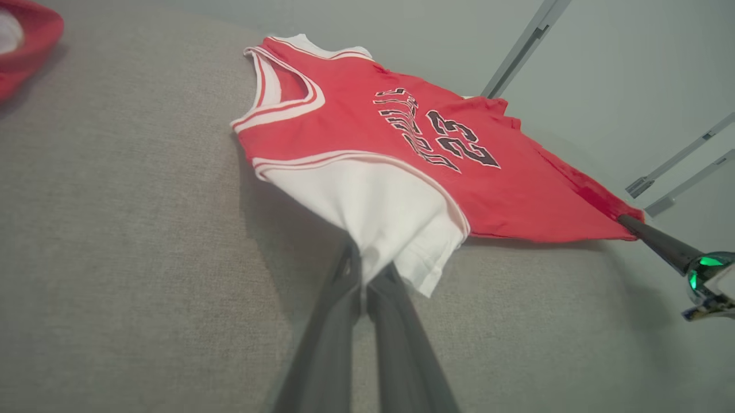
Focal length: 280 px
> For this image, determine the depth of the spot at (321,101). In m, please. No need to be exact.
Approximately 0.26 m.
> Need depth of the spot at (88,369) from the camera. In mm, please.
Approximately 118 mm.
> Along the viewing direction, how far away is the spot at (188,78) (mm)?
Approximately 239 mm.
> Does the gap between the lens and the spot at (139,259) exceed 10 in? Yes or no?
No.
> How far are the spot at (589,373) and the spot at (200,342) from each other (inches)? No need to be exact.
Approximately 12 in.
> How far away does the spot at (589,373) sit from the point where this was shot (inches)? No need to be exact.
Approximately 9 in.
